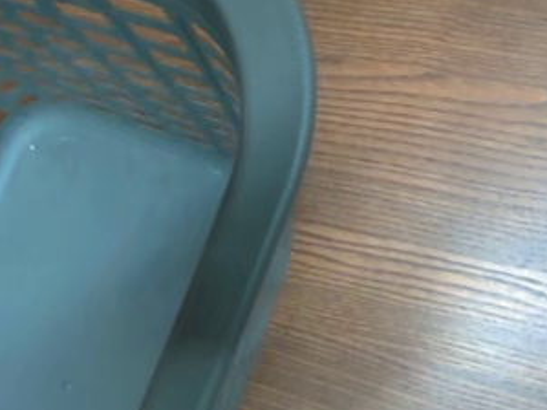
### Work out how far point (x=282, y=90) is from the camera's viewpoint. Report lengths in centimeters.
approx. 14.1 centimeters

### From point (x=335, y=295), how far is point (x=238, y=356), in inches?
approx. 10.7 inches

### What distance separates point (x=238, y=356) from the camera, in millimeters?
approx. 142 millimeters

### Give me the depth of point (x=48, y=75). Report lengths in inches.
approx. 14.6 inches

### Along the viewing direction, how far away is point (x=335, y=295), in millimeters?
approx. 407 millimeters

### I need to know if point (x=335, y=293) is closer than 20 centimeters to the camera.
no

